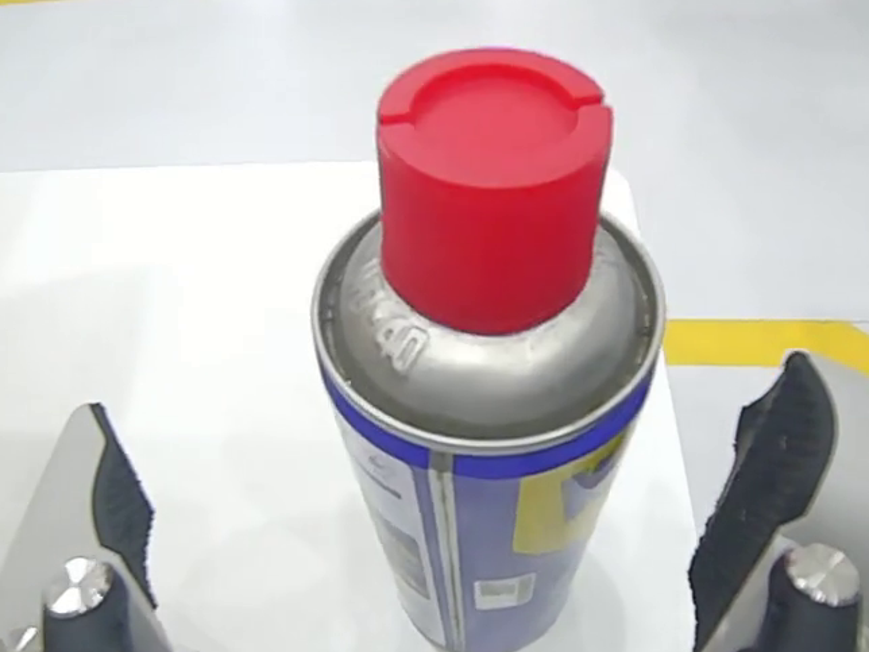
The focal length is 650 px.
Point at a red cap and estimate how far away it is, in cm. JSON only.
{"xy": [487, 185], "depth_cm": 8.1}
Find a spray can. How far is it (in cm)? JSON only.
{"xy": [487, 417], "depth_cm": 10.2}
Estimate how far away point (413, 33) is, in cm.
174.2
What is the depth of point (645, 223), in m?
1.235
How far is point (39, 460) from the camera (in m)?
0.284
